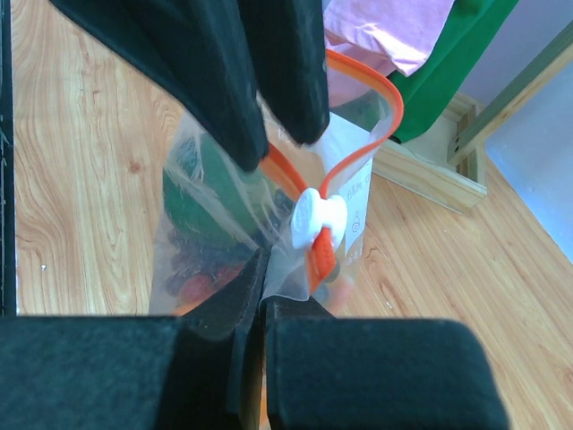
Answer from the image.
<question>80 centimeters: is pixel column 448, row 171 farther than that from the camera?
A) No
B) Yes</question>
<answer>A</answer>
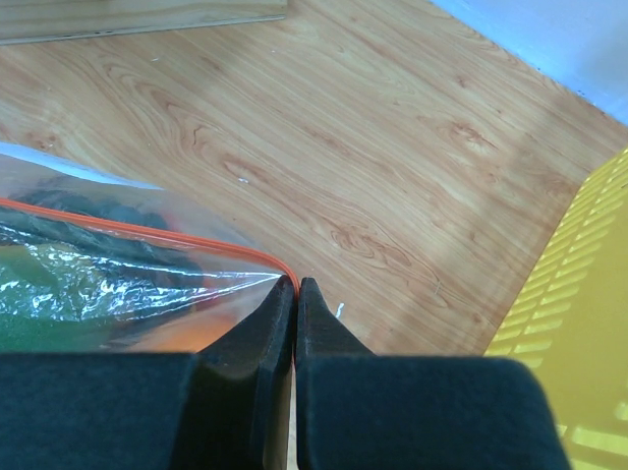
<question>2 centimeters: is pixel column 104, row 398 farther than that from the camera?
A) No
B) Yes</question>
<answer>B</answer>
